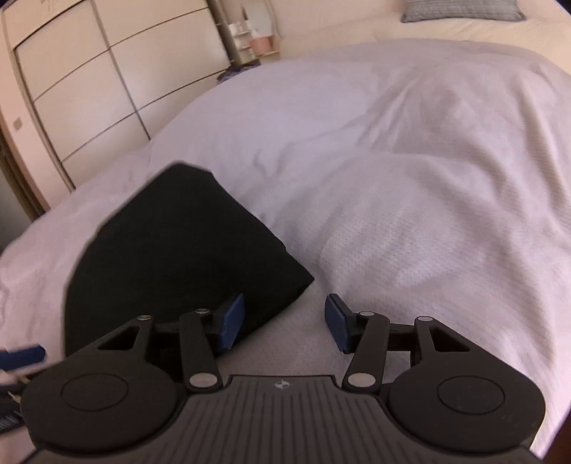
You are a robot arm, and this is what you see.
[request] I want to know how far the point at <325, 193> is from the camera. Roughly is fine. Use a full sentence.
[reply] The estimated depth of the point at <325, 193> from the camera is 22cm.
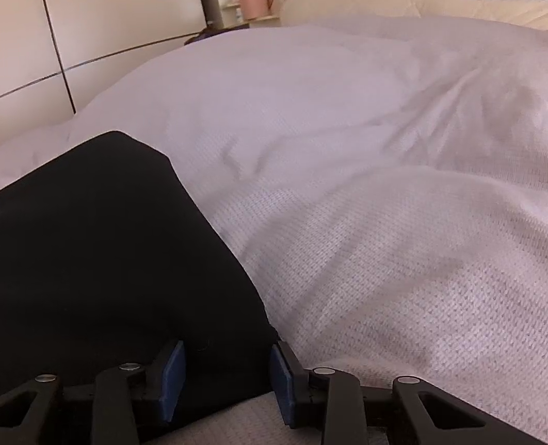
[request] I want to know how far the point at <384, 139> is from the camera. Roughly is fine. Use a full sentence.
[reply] The estimated depth of the point at <384, 139> from the camera is 33cm.
